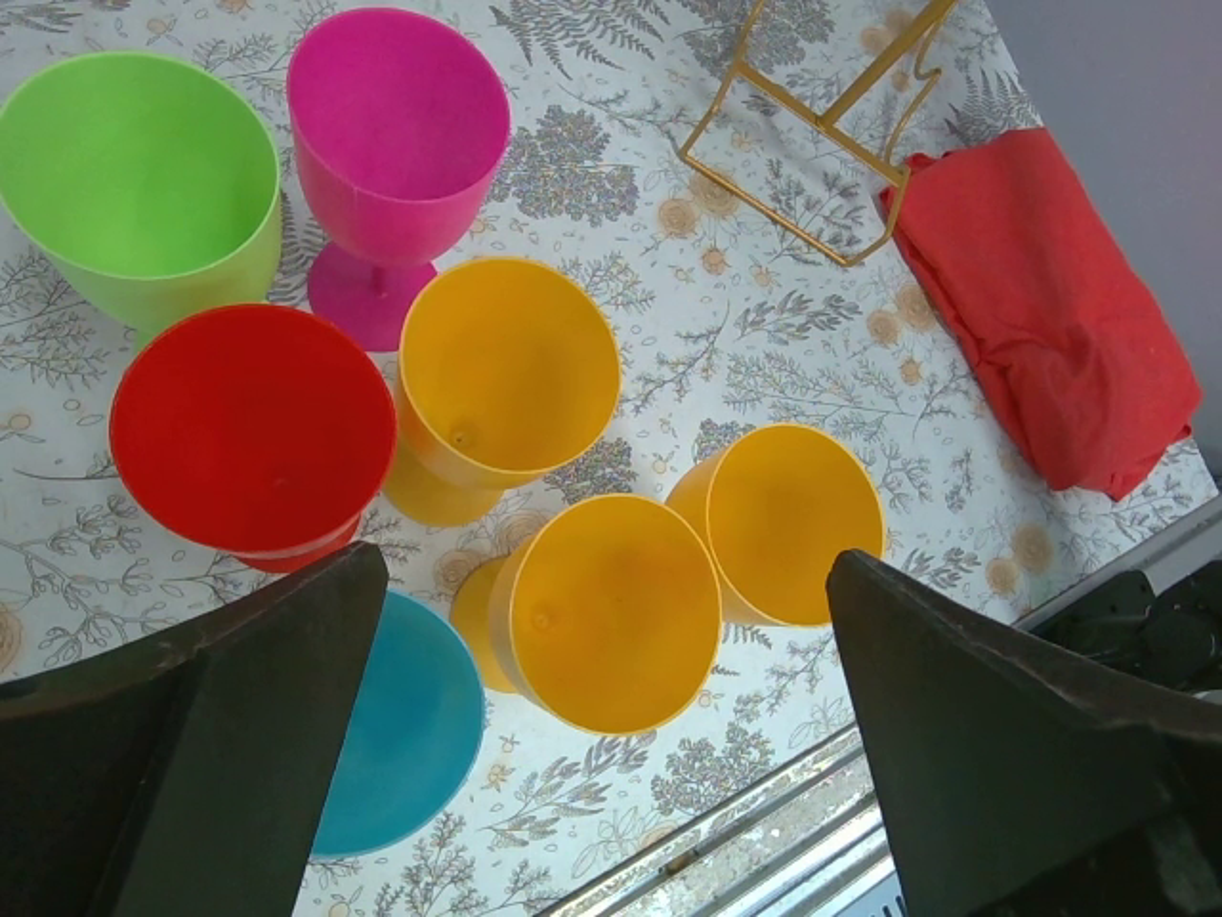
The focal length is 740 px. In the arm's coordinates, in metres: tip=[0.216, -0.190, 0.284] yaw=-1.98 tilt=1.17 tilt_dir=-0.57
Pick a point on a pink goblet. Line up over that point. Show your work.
Pink goblet: at (396, 104)
Where the gripper would land: (424, 627)
Offset right in the picture ≈ -0.042 m
Offset up in the picture ≈ 0.218 m
Picture right, in the arm's axes = (cos(yaw), sin(yaw)) = (cos(-1.98), sin(-1.98)) = (-0.398, -0.917)
Picture up, in the arm's axes = (-sin(yaw), cos(yaw)) = (0.917, -0.398)
Move = offset right × picture right + offset up × picture up = -0.042 × (-0.398, -0.917) + 0.218 × (0.917, -0.398) = (0.217, -0.048) m
Goal = tip + move = (0.216, -0.190) + (0.217, -0.048) = (0.433, -0.238) m
Distance to move = √(0.217² + (-0.048)²) = 0.222 m
Lined up already (within 0.02 m)? 0.222 ≥ 0.02, so no
